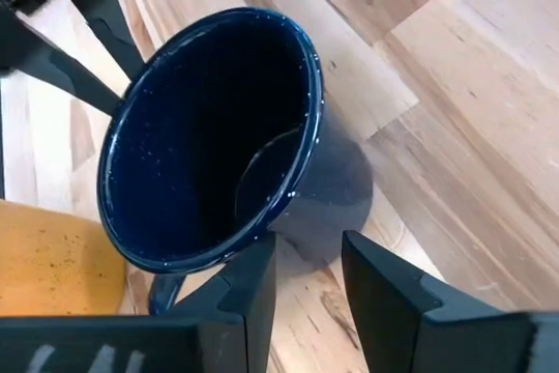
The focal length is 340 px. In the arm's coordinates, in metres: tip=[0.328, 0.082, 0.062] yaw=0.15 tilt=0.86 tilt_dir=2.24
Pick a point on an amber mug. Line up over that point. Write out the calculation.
Amber mug: at (33, 264)
Spot straight below the gripper: (375, 269)
Gap right in the picture ≈ -0.165 m
Gap up in the picture ≈ 0.003 m
Picture right, in the arm's axes = (cos(yaw), sin(yaw)) = (cos(0.15), sin(0.15)) = (0.989, 0.149)
Picture up, in the arm's axes = (-sin(yaw), cos(yaw)) = (-0.149, 0.989)
Move = gap right × picture right + gap up × picture up = -0.165 × (0.989, 0.149) + 0.003 × (-0.149, 0.989) = (-0.164, -0.022) m
New position = tip + move = (0.328, 0.082) + (-0.164, -0.022) = (0.164, 0.060) m
Length of the move = √((-0.164)² + (-0.022)²) = 0.165 m
Already lined up (within 0.02 m)? 0.165 ≥ 0.02, so no
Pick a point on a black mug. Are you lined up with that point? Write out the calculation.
Black mug: at (229, 162)
Spot straight below the gripper: (375, 269)
Gap right in the picture ≈ -0.067 m
Gap up in the picture ≈ 0.059 m
Picture right, in the arm's axes = (cos(yaw), sin(yaw)) = (cos(0.15), sin(0.15)) = (0.989, 0.149)
Picture up, in the arm's axes = (-sin(yaw), cos(yaw)) = (-0.149, 0.989)
Move = gap right × picture right + gap up × picture up = -0.067 × (0.989, 0.149) + 0.059 × (-0.149, 0.989) = (-0.075, 0.048) m
New position = tip + move = (0.328, 0.082) + (-0.075, 0.048) = (0.253, 0.130) m
Length of the move = √((-0.075)² + 0.048²) = 0.089 m
Lined up (within 0.02 m)? 0.089 ≥ 0.02, so no
